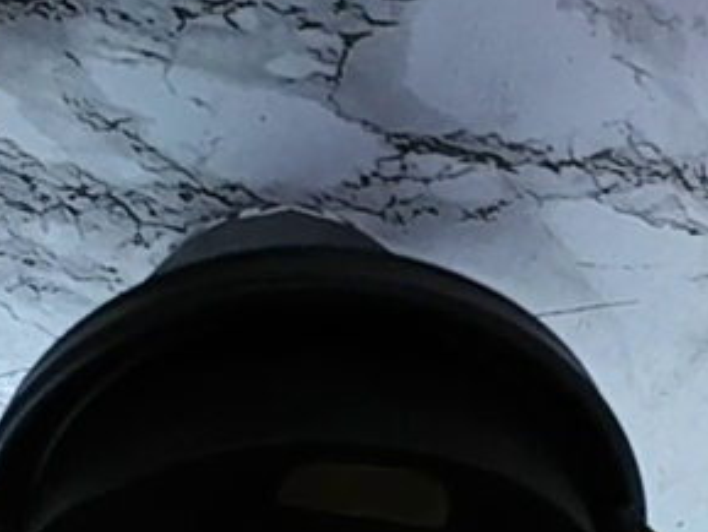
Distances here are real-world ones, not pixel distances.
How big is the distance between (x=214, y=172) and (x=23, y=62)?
56 millimetres

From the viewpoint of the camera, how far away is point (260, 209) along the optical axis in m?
0.210

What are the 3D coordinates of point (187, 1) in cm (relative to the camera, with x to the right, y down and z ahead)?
(-4.0, -6.4, 19.5)

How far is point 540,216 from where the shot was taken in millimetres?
219

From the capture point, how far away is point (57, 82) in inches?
7.72

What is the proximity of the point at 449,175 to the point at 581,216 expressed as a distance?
0.039 meters

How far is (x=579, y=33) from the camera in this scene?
20.8cm

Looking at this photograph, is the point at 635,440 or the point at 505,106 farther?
the point at 635,440

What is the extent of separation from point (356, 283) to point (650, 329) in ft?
0.547

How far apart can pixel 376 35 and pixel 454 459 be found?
14.3 cm

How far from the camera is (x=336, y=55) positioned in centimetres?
20.2

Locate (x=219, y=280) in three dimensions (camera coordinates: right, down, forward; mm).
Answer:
(-14, 2, 88)

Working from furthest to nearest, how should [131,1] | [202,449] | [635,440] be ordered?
[635,440]
[131,1]
[202,449]

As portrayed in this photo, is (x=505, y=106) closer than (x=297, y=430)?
No

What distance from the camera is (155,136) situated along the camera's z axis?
0.664ft

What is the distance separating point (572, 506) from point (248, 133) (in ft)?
0.463

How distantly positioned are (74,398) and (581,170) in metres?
0.161

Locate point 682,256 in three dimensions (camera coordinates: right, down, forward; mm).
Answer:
(92, -1, 226)

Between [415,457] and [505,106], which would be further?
[505,106]

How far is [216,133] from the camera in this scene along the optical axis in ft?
0.669

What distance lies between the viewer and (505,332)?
0.300ft

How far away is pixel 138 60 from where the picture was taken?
0.647 feet

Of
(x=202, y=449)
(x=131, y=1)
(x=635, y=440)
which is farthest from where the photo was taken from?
(x=635, y=440)
